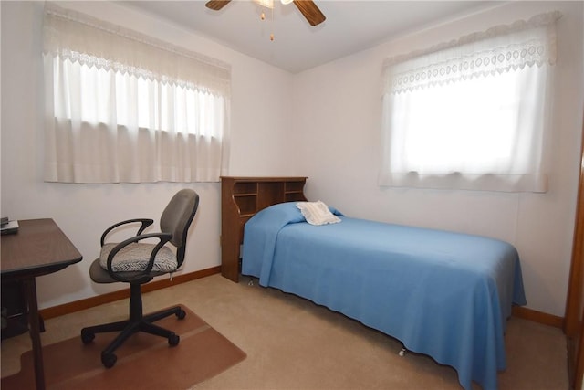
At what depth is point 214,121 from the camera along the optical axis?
118 inches

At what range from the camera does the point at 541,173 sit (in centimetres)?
207

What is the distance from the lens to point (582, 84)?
1.96m

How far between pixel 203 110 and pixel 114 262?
5.98ft

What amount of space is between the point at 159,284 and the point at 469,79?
3.50 metres

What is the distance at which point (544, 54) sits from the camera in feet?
6.73

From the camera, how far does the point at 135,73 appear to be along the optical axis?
94.8 inches

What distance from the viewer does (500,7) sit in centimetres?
226

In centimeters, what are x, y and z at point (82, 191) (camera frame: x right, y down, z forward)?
(-175, -3, 225)

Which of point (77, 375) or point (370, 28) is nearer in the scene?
point (77, 375)

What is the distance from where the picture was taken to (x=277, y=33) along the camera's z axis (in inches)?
111

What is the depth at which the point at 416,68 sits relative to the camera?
2672mm

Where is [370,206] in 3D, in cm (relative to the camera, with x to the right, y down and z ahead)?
(91, 14, 315)

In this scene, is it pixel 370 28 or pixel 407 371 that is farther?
pixel 370 28

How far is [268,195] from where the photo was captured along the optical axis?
3.46 metres

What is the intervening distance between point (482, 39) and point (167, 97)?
2886 mm

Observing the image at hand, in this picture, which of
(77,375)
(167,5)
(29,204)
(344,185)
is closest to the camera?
(77,375)

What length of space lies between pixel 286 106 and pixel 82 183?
8.60ft

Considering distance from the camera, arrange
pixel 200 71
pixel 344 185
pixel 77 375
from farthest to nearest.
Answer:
pixel 344 185
pixel 200 71
pixel 77 375

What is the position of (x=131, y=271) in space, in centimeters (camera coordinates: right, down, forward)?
(-98, 47, 164)

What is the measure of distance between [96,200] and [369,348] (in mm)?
2477

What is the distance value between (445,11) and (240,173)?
104 inches

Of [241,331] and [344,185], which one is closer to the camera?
[241,331]
